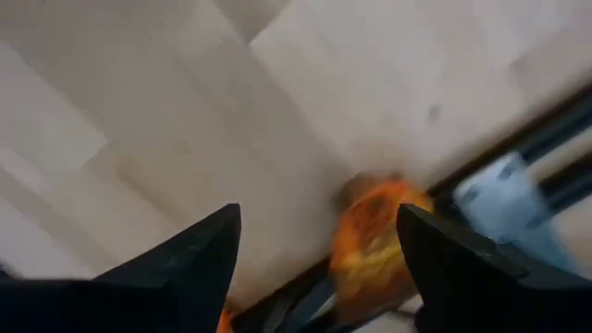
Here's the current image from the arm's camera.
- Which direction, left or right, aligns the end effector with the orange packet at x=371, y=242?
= right
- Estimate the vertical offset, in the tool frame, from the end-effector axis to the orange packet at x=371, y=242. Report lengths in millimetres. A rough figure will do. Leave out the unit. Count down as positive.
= 57
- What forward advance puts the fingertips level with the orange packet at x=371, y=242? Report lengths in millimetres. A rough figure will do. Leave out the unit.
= 67
